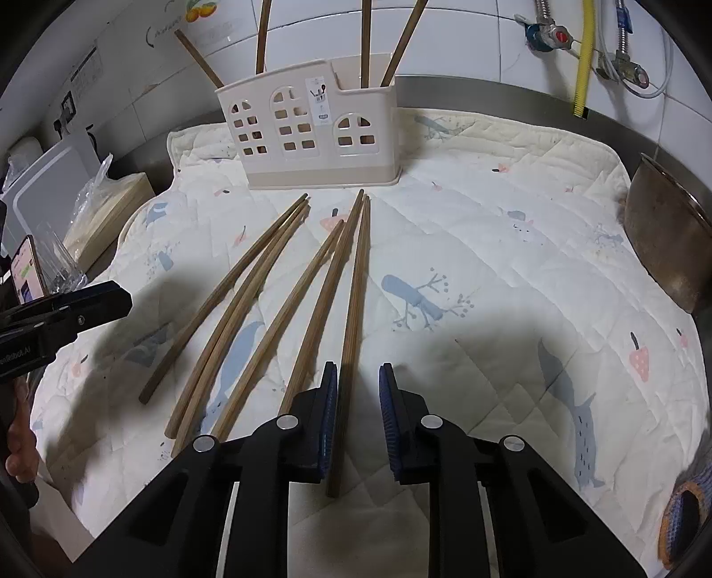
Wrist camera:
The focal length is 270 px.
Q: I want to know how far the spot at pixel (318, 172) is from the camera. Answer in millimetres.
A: Approximately 270 millimetres.
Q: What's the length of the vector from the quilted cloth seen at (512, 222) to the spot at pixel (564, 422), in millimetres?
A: roughly 174 millimetres
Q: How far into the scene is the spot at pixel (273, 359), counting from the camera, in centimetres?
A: I'd estimate 15.1 centimetres.
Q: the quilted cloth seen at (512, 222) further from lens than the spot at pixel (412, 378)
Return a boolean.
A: true
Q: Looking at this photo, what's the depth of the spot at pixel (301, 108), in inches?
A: About 8.4 inches.
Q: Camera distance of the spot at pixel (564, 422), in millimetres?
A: Somewhere near 101 millimetres.
